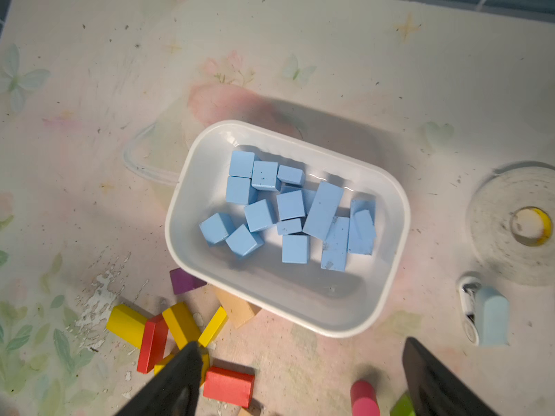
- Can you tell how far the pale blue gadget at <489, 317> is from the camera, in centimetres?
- Estimated at 21.2 cm.
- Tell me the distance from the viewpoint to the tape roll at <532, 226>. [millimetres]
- It's roughly 242 mm from the lens.
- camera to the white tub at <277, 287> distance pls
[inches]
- Approximately 11.5 in.
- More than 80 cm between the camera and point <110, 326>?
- Nope.
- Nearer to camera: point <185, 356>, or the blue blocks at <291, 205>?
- Point <185, 356>.
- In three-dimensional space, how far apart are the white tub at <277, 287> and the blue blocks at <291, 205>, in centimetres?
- Around 9.8 cm, point to point.
